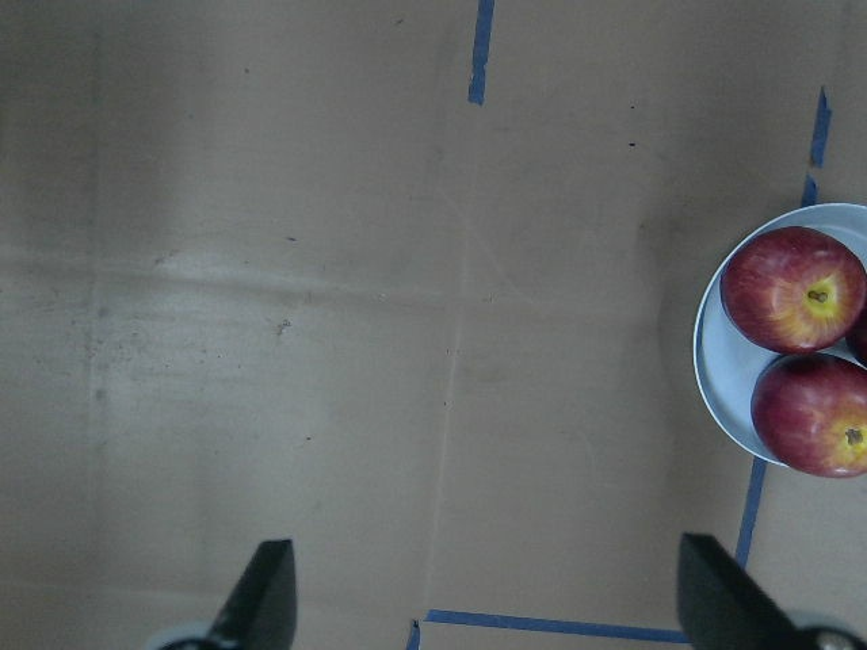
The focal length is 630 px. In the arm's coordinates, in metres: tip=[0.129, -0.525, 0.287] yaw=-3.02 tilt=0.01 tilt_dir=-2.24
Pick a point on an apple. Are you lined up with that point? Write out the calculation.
Apple: at (793, 287)
Spot straight below the gripper: (451, 372)
Offset right in the picture ~ 0.202 m
Offset up in the picture ~ 0.060 m
Picture right, in the arm's axes = (cos(yaw), sin(yaw)) = (cos(-3.02), sin(-3.02)) = (-0.993, -0.121)
Picture up, in the arm's axes = (-sin(yaw), cos(yaw)) = (0.121, -0.993)
Move = offset right * picture right + offset up * picture up = 0.202 * (-0.993, -0.121) + 0.060 * (0.121, -0.993) = (-0.193, -0.084) m
Target = tip + move = (0.129, -0.525) + (-0.193, -0.084) = (-0.064, -0.609) m
Length of the move = sqrt((-0.193)**2 + (-0.084)**2) = 0.210 m
Lined up (within 0.02 m)? 0.210 >= 0.02, so no
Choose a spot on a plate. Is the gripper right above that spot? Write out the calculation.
Plate: at (729, 362)
Spot straight below the gripper: (451, 372)
Offset right in the picture ~ 0.197 m
Offset up in the picture ~ 0.005 m
Picture right, in the arm's axes = (cos(yaw), sin(yaw)) = (cos(-3.02), sin(-3.02)) = (-0.993, -0.121)
Picture up, in the arm's axes = (-sin(yaw), cos(yaw)) = (0.121, -0.993)
Move = offset right * picture right + offset up * picture up = 0.197 * (-0.993, -0.121) + 0.005 * (0.121, -0.993) = (-0.195, -0.029) m
Target = tip + move = (0.129, -0.525) + (-0.195, -0.029) = (-0.066, -0.554) m
Length of the move = sqrt((-0.195)**2 + (-0.029)**2) = 0.197 m
Lined up (within 0.02 m)? 0.197 >= 0.02, so no
